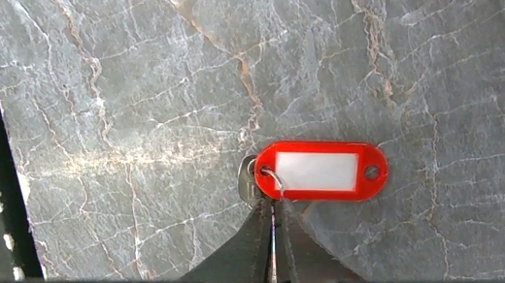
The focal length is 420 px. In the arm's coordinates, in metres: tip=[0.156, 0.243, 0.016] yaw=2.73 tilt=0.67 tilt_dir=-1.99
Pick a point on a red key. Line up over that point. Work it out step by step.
Red key: at (320, 171)
Going straight down, the gripper lands at: (273, 196)
Gap right in the image ≈ 0.017 m
Gap up in the image ≈ 0.014 m
Image right, in the arm's axes = (cos(yaw), sin(yaw)) = (cos(2.73), sin(2.73)) = (-0.916, 0.400)
Image up, in the arm's axes = (-sin(yaw), cos(yaw)) = (-0.400, -0.916)
Move = gap right * image right + gap up * image up = 0.017 * (-0.916, 0.400) + 0.014 * (-0.400, -0.916) = (-0.021, -0.006) m
Goal = tip + move = (0.156, 0.243) + (-0.021, -0.006) = (0.135, 0.237) m
Distance to move = sqrt((-0.021)^2 + (-0.006)^2) = 0.022 m
Lined up to begin with (within 0.02 m)? 0.022 >= 0.02, so no
